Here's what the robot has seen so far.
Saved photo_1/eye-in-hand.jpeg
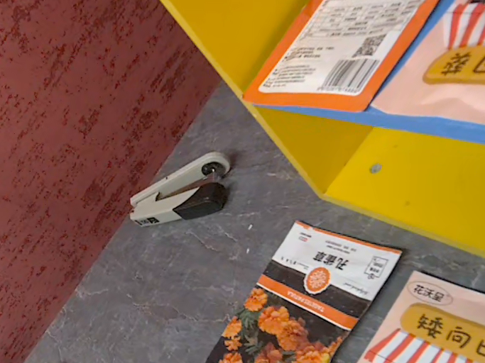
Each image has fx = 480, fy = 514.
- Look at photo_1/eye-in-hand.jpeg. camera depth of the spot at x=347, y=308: 41.5 cm.
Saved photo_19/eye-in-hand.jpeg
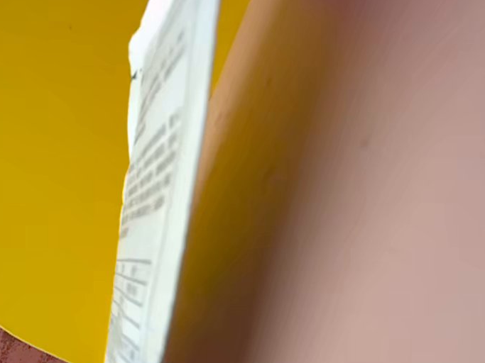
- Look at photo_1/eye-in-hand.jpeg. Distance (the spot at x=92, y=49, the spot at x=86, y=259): 30.4 cm.
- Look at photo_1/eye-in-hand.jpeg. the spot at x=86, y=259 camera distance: 74.4 cm.
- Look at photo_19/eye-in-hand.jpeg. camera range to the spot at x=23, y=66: 20.8 cm.
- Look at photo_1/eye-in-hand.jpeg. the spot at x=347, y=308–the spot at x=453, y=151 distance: 14.2 cm.
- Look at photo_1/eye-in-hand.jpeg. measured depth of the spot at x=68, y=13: 66.9 cm.
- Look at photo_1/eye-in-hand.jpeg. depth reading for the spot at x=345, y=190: 48.3 cm.
